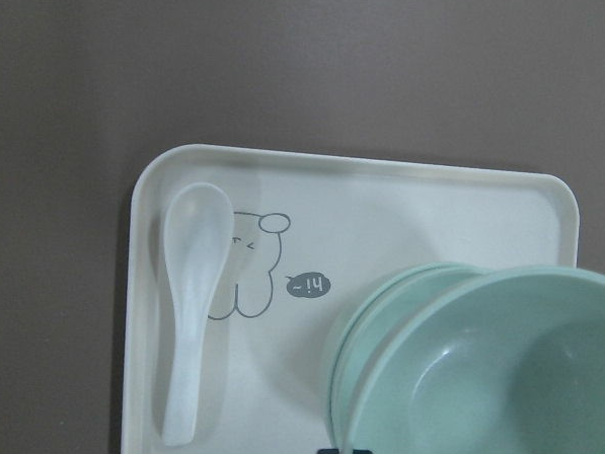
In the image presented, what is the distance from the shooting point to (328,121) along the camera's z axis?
289mm

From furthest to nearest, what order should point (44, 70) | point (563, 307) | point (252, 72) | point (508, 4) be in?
1. point (508, 4)
2. point (252, 72)
3. point (44, 70)
4. point (563, 307)

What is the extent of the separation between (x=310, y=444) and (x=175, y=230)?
0.16m

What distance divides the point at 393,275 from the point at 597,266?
19.1cm

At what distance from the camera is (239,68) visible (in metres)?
0.27

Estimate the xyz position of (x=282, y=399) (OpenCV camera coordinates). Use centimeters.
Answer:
(-1.2, 10.6, 29.0)

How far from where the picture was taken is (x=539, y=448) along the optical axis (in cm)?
20.4

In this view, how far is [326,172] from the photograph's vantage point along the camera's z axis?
0.29 meters

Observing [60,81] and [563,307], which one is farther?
[60,81]

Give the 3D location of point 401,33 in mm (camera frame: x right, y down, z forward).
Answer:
(64, -124, 301)

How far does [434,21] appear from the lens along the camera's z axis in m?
0.31

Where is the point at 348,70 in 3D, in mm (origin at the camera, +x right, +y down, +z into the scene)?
(28, -97, 291)

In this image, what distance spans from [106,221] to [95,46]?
91 millimetres

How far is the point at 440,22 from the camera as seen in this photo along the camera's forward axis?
310mm

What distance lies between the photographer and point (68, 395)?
252 millimetres

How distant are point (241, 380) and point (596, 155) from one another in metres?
0.31

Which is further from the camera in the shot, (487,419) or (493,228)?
(493,228)

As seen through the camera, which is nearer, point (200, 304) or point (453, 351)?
point (453, 351)

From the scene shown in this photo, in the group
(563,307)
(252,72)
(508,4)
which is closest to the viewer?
(563,307)

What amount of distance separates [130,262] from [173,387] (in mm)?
72

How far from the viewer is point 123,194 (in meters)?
0.25

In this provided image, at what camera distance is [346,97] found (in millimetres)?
292

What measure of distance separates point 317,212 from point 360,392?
13.1cm
